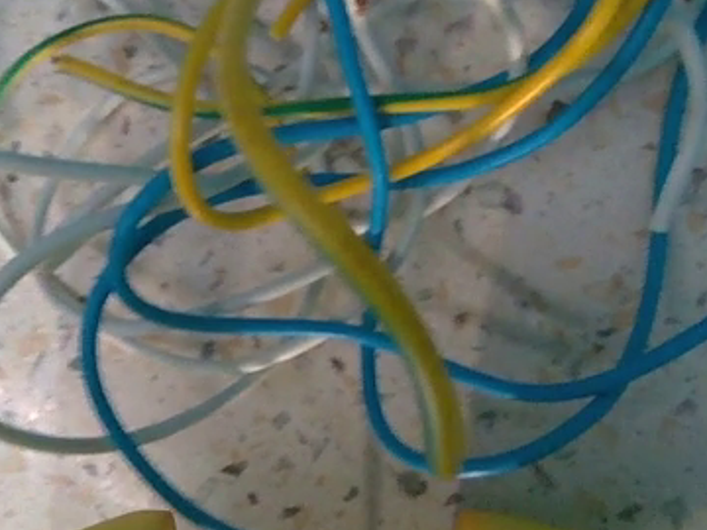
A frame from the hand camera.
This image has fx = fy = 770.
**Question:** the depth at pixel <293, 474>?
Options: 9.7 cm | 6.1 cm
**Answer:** 9.7 cm

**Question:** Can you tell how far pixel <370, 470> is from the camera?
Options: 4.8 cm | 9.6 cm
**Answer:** 9.6 cm

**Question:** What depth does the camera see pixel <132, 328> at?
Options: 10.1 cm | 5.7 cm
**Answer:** 10.1 cm

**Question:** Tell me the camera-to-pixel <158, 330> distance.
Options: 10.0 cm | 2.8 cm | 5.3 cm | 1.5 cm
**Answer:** 10.0 cm

